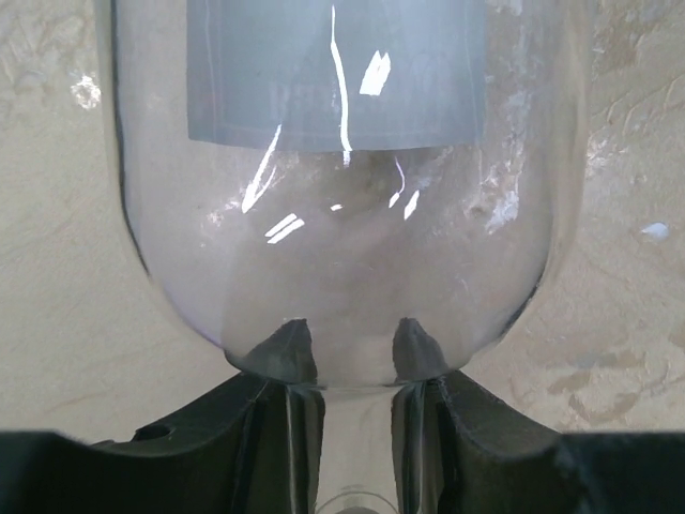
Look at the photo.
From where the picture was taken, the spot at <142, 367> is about 21.8 cm away.
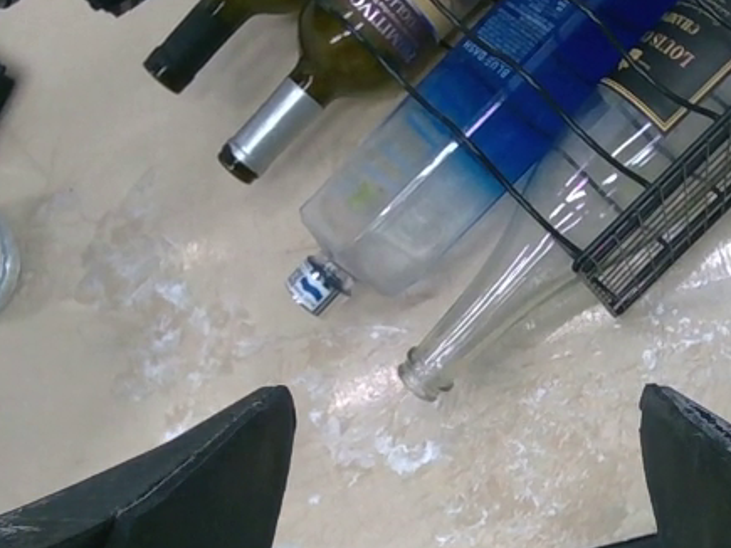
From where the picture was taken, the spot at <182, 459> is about 11.4 cm away.
